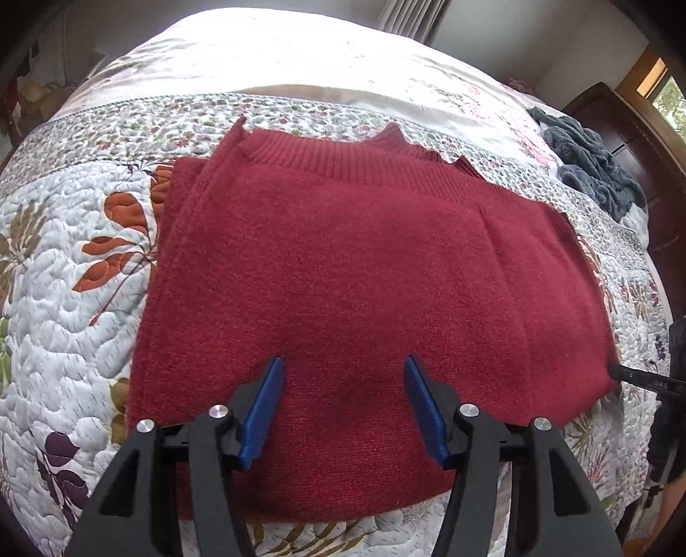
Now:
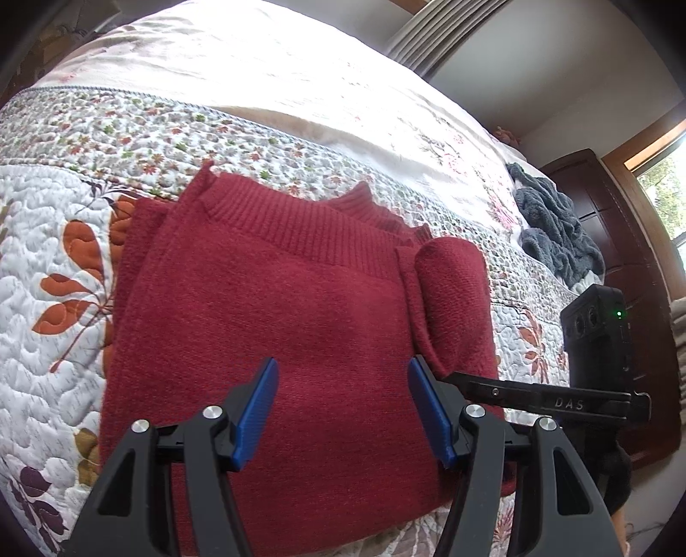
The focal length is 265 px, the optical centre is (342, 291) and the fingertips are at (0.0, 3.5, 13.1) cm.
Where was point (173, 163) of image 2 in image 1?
[204, 135]
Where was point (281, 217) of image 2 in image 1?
[320, 153]
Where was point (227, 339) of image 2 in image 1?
[280, 254]
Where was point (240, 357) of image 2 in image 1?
[295, 268]
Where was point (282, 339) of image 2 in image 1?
[340, 245]
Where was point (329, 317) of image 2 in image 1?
[387, 224]
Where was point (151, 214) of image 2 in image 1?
[190, 166]
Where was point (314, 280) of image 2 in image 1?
[364, 197]
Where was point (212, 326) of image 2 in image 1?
[262, 244]
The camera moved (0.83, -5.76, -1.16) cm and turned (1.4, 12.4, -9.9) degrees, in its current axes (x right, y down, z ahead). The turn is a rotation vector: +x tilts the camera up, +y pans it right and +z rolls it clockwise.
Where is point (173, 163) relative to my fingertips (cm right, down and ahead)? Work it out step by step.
Match in image 1: (204, 135)
Lens distortion: too large to triangulate
Depth by eye ≈ 19.1 cm
Right of the camera ≈ -16.1 cm
Down from the camera ≈ -12.2 cm
From the fingertips = (right, down, depth) − fingertips = (-16.1, -12.2, 19.1) − (0.0, 3.5, 13.1) = (-16.1, -15.7, 6.0) cm
Between the fingers? no
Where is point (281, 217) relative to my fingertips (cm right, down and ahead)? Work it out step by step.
Match in image 1: (320, 153)
Lens distortion: too large to triangulate
Depth by eye ≈ 21.9 cm
Right of the camera ≈ -5.2 cm
Down from the camera ≈ -6.5 cm
From the fingertips = (right, down, depth) − fingertips = (-5.2, -6.5, 21.9) − (0.0, 3.5, 13.1) = (-5.2, -10.0, 8.8) cm
Between the fingers? no
